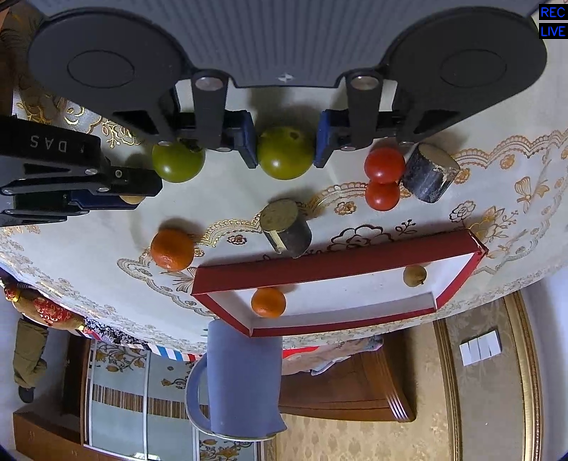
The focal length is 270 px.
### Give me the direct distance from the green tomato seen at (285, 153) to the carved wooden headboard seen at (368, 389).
1416 mm

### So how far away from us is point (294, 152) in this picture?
137 mm

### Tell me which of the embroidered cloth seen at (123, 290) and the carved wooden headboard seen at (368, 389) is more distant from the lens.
The carved wooden headboard

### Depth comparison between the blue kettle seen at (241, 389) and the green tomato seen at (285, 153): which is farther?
The blue kettle

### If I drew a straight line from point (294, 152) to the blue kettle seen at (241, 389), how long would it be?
424 mm

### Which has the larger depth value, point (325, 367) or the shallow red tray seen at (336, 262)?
Point (325, 367)

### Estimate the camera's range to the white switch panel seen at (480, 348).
699 mm

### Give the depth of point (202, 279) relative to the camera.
285 mm

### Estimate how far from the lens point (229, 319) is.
364 mm

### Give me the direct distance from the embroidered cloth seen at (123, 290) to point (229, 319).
187 mm

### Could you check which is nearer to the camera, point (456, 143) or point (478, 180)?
Point (456, 143)

